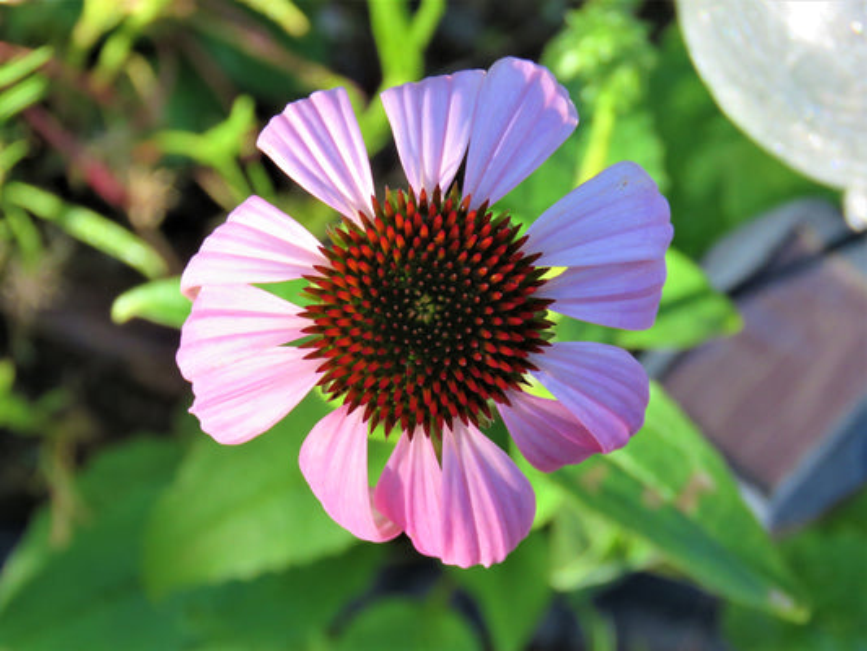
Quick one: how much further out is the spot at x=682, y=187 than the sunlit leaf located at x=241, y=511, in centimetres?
4.2 centimeters
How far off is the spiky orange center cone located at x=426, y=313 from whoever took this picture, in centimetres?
15.6 centimeters
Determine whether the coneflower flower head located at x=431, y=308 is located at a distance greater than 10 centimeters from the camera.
Yes
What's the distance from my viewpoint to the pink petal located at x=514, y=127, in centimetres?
15.0 centimeters
